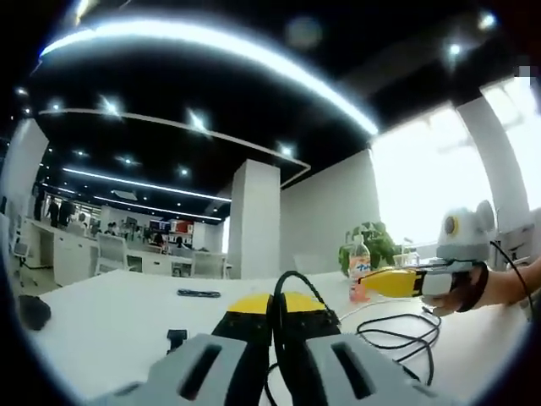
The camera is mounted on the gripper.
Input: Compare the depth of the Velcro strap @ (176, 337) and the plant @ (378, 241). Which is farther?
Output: the plant
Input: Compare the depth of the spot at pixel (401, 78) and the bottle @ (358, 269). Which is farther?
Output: the spot at pixel (401, 78)
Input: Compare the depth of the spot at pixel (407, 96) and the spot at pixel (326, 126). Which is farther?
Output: the spot at pixel (326, 126)
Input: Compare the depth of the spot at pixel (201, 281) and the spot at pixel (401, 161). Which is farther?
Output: the spot at pixel (401, 161)
